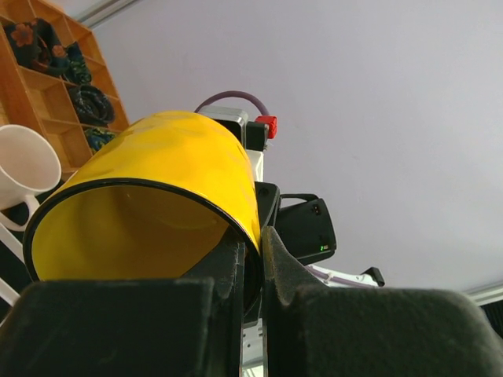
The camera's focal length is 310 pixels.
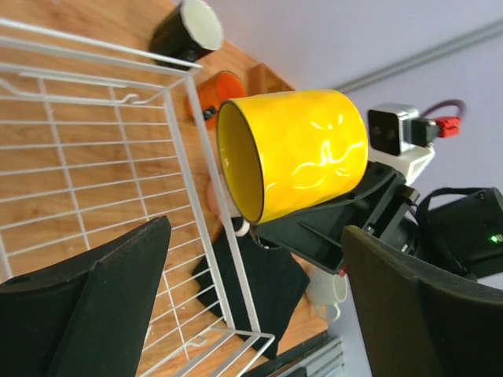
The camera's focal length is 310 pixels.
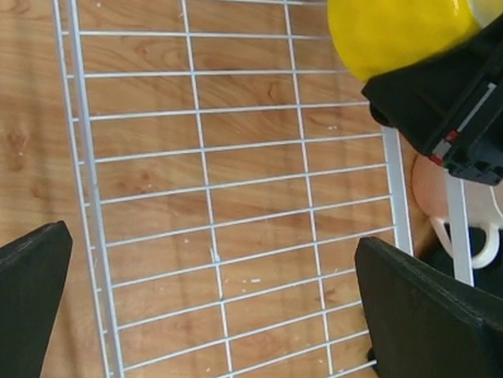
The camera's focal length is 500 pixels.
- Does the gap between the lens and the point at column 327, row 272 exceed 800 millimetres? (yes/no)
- no
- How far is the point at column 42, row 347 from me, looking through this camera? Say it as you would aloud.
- one hundred twenty-eight millimetres
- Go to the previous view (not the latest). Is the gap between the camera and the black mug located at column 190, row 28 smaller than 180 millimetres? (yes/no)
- no
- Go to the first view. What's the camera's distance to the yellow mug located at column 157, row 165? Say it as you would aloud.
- one hundred seven millimetres
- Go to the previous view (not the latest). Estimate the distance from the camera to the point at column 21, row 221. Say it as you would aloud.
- three hundred forty millimetres
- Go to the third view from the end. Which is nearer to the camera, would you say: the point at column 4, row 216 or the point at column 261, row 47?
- the point at column 4, row 216
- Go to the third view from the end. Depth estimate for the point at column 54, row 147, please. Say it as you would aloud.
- five hundred twenty-eight millimetres
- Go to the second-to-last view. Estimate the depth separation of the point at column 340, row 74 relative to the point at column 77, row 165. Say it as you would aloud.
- four hundred ninety-five millimetres
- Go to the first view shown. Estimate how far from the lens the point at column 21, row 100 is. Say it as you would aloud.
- four hundred fifty-eight millimetres
